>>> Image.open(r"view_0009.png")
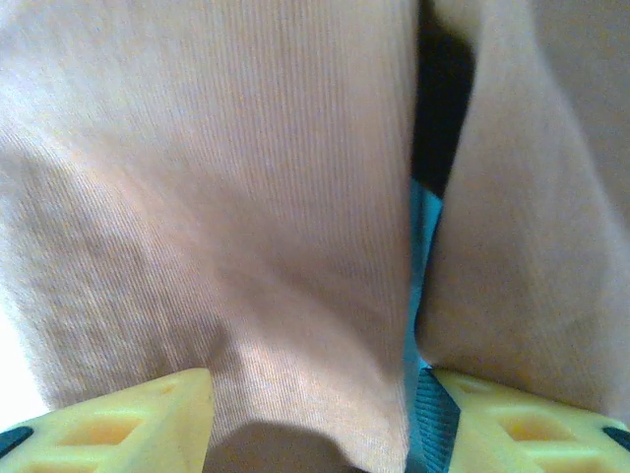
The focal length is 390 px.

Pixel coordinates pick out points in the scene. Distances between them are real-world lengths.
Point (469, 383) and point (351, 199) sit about 4.5 cm from each other.
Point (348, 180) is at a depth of 7.1 cm.
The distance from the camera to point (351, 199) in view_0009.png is 7.2 cm.
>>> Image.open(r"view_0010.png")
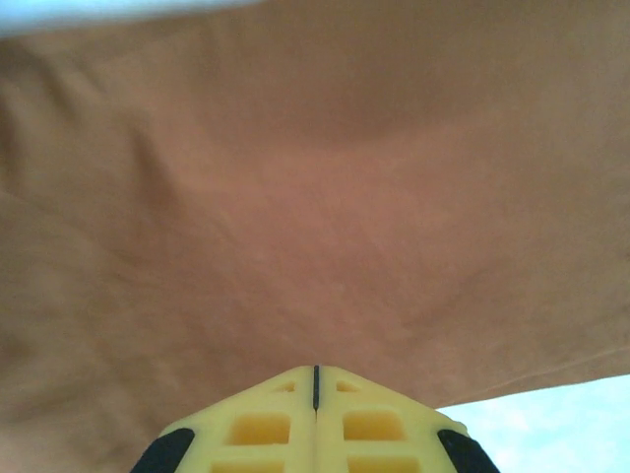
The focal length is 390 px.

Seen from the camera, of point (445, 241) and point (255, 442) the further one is point (445, 241).
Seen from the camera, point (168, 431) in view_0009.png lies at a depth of 6.9 cm.
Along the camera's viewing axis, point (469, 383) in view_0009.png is 8.0 cm out.
